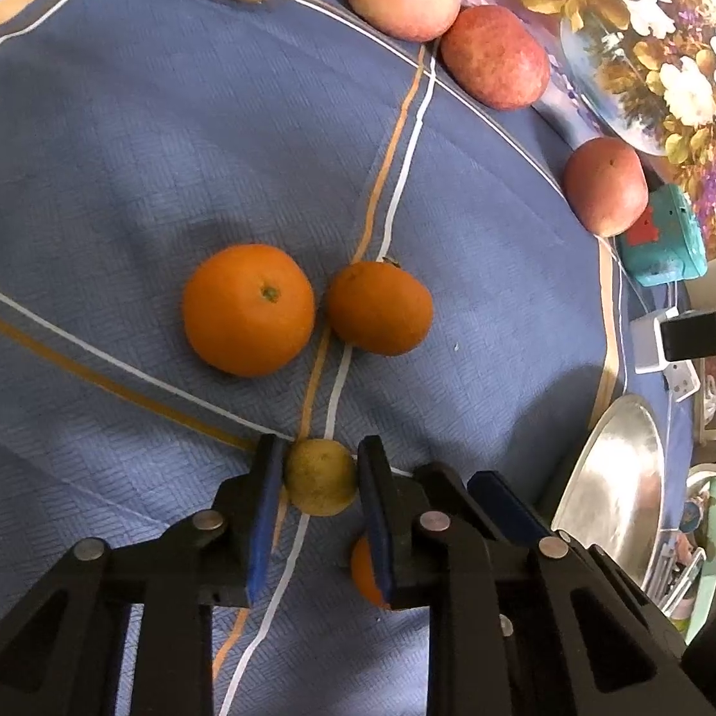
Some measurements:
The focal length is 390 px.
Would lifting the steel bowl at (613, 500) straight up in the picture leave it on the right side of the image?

yes

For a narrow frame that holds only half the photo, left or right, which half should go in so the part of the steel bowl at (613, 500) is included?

right

